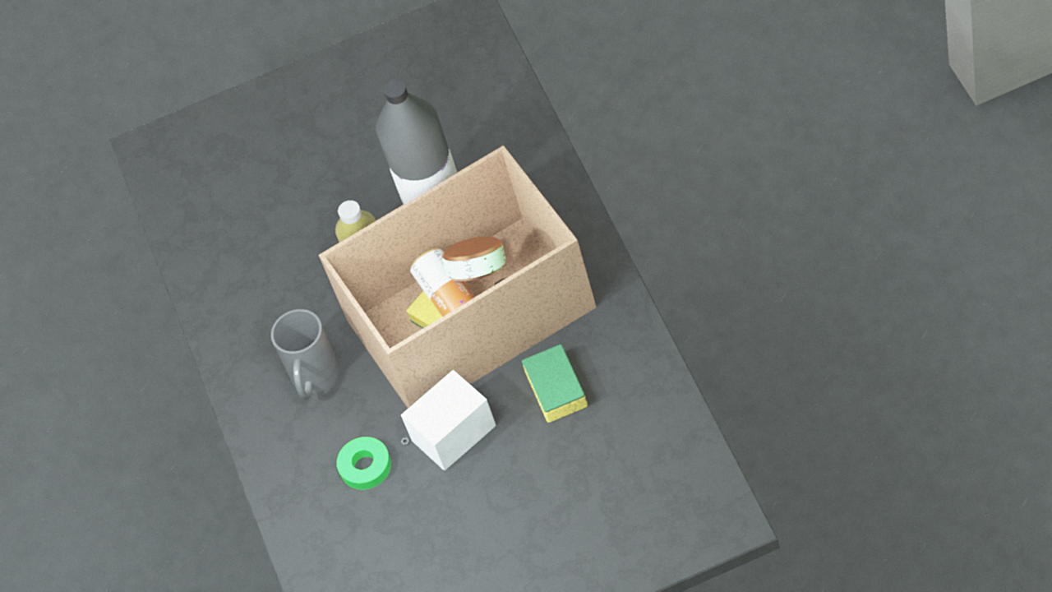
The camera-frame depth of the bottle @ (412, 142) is 11.8 ft.
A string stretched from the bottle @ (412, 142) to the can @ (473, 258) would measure 0.6 ft.
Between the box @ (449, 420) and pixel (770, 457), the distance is 2.9 ft.
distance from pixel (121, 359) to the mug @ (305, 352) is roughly 3.6 ft
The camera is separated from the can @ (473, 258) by 11.7 ft.
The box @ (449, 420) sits 11.6 ft from the camera.
